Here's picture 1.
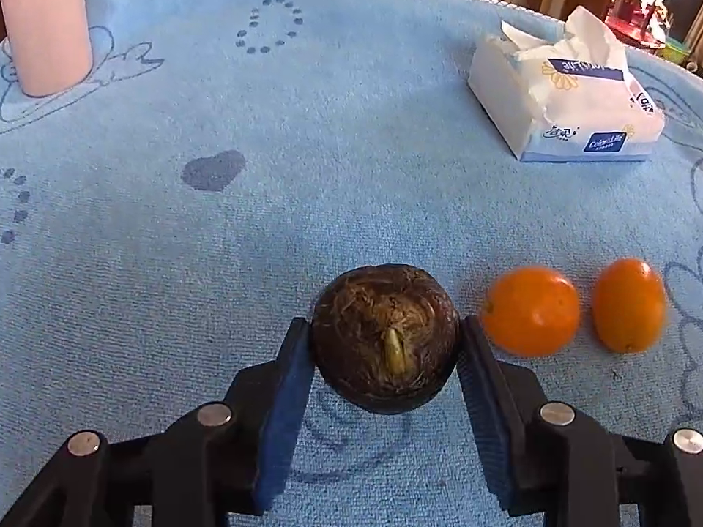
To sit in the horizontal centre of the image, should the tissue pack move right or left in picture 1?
left
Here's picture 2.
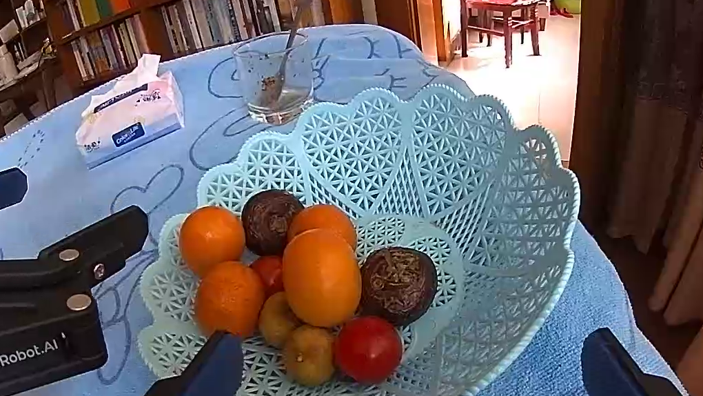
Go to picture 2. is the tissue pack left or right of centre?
left
